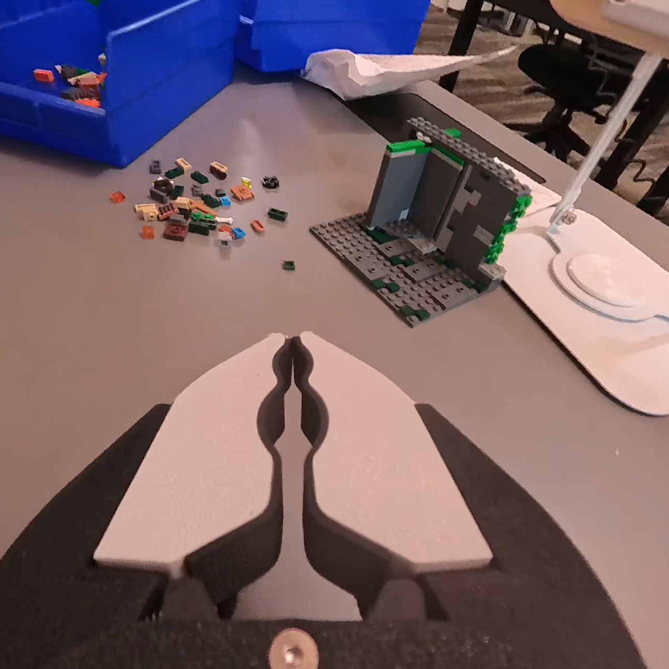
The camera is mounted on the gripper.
What distance separates the spot at pixel (322, 561) from the camera in m?
=> Roughly 0.072 meters.
If you stretched a string from the spot at pixel (152, 245) straight to the spot at pixel (439, 340), how long would it be in m?
=> Looks like 0.222 meters.
Camera-wise, the spot at pixel (444, 100) or the spot at pixel (439, 340), which is closer?
=> The spot at pixel (439, 340) is closer.
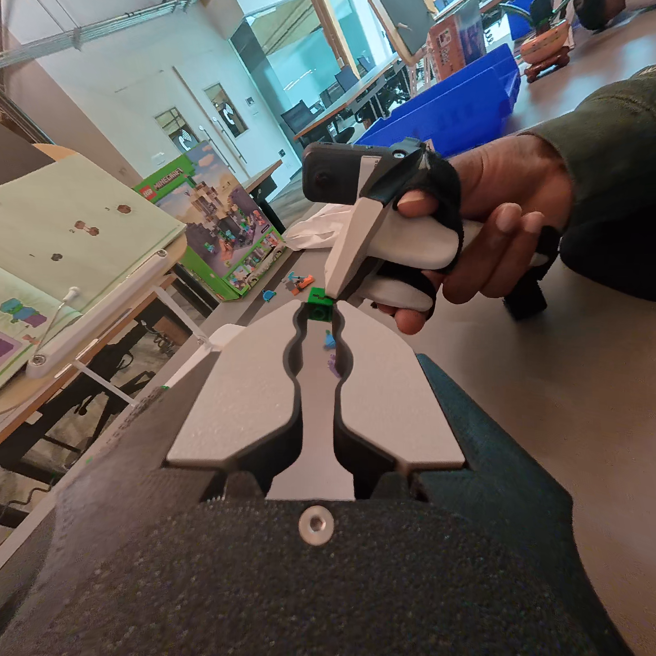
What distance separates the spot at pixel (149, 411) from the camera in m?
=> Roughly 0.072 meters.
If you stretched a string from the spot at pixel (366, 109) straight to the spot at pixel (218, 408), how long would it be in m?
=> Looks like 4.521 meters.
Camera-wise, the spot at pixel (218, 408) or the spot at pixel (34, 221), which is closer?
=> The spot at pixel (218, 408) is closer.
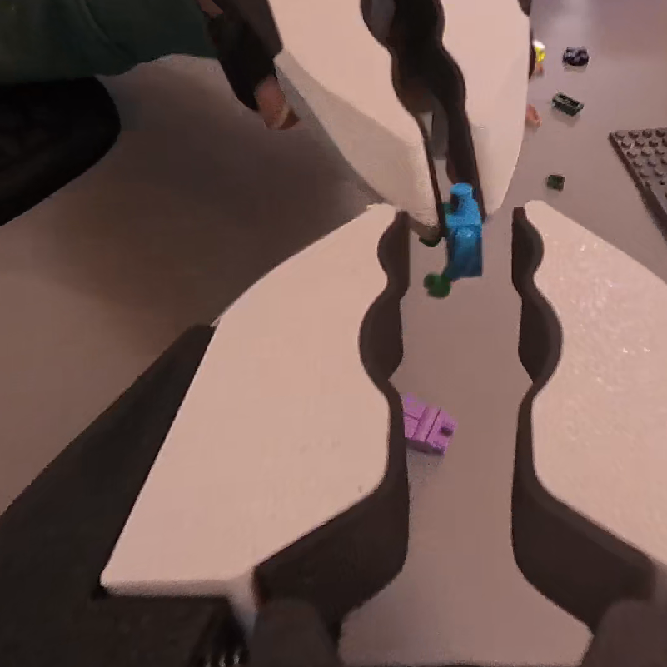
What distance separates the spot at pixel (47, 498) from the camera in m?
=> Roughly 0.080 meters.
If you stretched a string from the spot at pixel (47, 498) straight to the spot at pixel (468, 153), how long would it be in m?
=> Looks like 0.109 meters.
Camera-wise, the spot at pixel (316, 510) or the spot at pixel (468, 153), which is closer?
=> The spot at pixel (316, 510) is closer.
